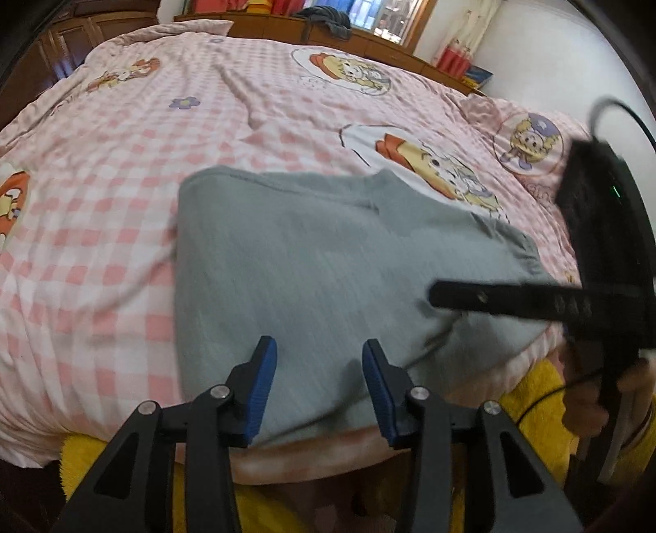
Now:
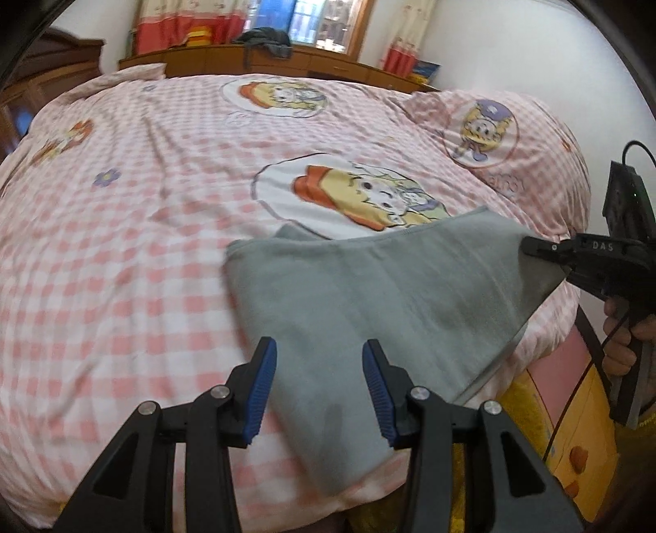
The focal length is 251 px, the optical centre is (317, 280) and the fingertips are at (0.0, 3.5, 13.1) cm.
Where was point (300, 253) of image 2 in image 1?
[398, 196]
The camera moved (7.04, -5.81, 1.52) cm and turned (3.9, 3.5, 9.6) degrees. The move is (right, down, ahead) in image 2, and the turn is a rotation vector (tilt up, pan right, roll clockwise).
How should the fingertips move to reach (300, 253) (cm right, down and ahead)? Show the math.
In image 1: (398, 196)
Lens distortion: too large to triangulate
Estimated depth ≈ 21.2 cm
Right of the camera = (x − centre x) × depth ÷ focal length = (300 − 317) × 21.2 ÷ 251 = -1.4 cm
Down from the camera = (y − centre y) × depth ÷ focal length = (253 − 280) × 21.2 ÷ 251 = -2.3 cm
Offset = (right, down, depth) − fingertips = (-1.4, -2.3, 21.2) − (0.0, 3.5, 13.1) = (-1.4, -5.8, 8.1) cm
Is that point where the fingertips would close? no
